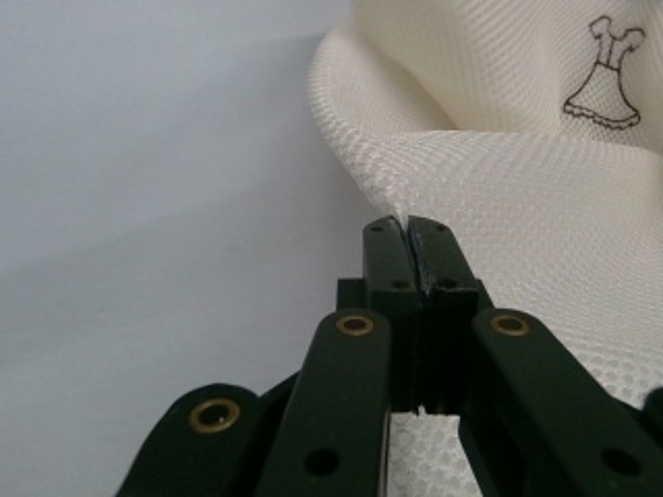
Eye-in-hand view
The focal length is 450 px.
Would the spot at pixel (x=15, y=77) be farther from the viewpoint than the spot at pixel (x=276, y=52)?
Answer:
No.
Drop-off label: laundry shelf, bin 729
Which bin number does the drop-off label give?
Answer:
The label gives bin 729.
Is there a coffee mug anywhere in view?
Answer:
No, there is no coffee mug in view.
How far from the camera would you say the spot at pixel (x=214, y=195) is?
Answer:
Around 21 cm.
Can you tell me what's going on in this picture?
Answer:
A black two-fingered gripper is at the edge of a piece of cream-white mesh fabric with a dark outline drawing on it, lying on a plain pale surface.
Measure the straight-line distance from the small dress drawing seen at (x=606, y=71) to the spot at pixel (x=276, y=52).
Answer:
roughly 18 cm
How far away from the viewer does the small dress drawing seen at (x=606, y=71) sit?
Answer:
23 cm or so.
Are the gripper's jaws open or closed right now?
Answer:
The gripper is closed, or very nearly so, with its fingertips together.
